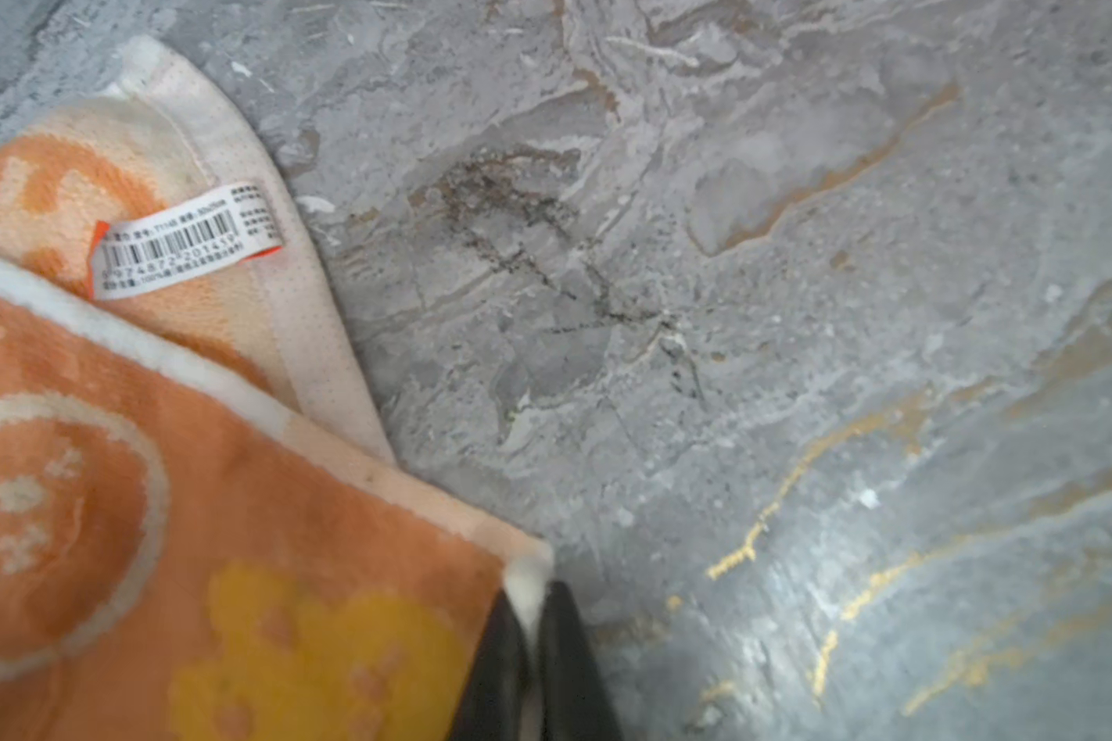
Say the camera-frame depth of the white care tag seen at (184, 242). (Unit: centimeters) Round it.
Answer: It's 11 centimeters away.
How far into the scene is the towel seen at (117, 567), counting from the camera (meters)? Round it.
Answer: Maybe 0.10 meters.
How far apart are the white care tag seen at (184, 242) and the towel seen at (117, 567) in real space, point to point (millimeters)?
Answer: Roughly 60 millimeters.
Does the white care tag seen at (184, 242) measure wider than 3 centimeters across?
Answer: No
